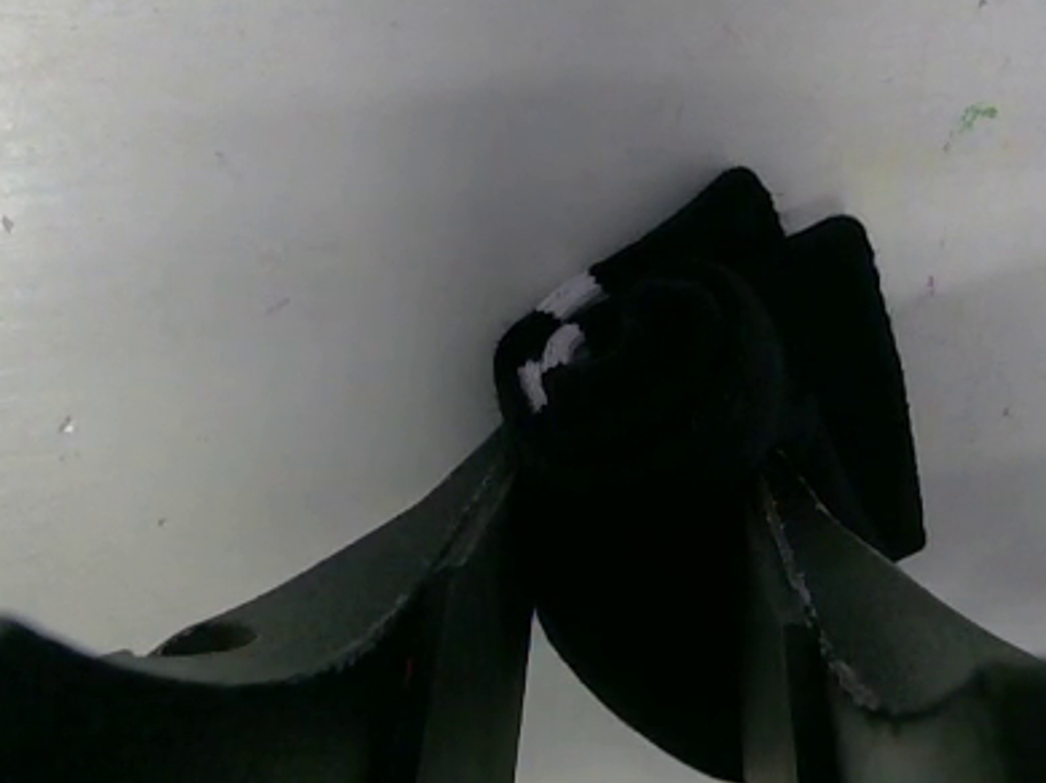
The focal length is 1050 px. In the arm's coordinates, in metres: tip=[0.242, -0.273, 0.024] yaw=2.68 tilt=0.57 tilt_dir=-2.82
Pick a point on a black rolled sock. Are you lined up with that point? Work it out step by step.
Black rolled sock: pixel (647, 430)
Going straight down, the gripper lands at: (641, 450)
Gap right in the image ≈ -0.006 m
Gap up in the image ≈ 0.014 m
Image right, in the arm's axes = (cos(yaw), sin(yaw)) = (cos(2.68), sin(2.68)) = (-0.895, 0.445)
Image up, in the arm's axes = (-sin(yaw), cos(yaw)) = (-0.445, -0.895)
Move = gap right * image right + gap up * image up = -0.006 * (-0.895, 0.445) + 0.014 * (-0.445, -0.895) = (-0.001, -0.015) m
Goal = tip + move = (0.242, -0.273) + (-0.001, -0.015) = (0.241, -0.288) m
Length of the move = sqrt((-0.001)^2 + (-0.015)^2) = 0.015 m
Lined up (within 0.02 m)? 0.015 < 0.02, so yes
